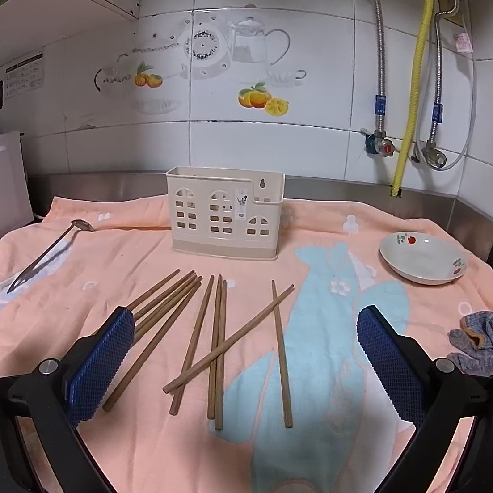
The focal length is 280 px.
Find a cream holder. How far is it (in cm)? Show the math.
Pixel: (224, 213)
Opposite edges: (169, 209), (280, 217)
Apparent size = √((280 - 169)² + (217 - 209)²) = 111 px
Actual size ≈ 18.9 cm
Depth = focal length · actual size / apparent size = 280 · 18.9 / 111 = 47.7 cm
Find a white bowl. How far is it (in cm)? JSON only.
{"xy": [421, 259], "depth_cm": 45.9}
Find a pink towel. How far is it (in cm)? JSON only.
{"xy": [154, 441], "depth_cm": 18.2}
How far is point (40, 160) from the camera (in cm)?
57.8
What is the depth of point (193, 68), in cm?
47.9
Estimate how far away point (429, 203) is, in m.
0.531
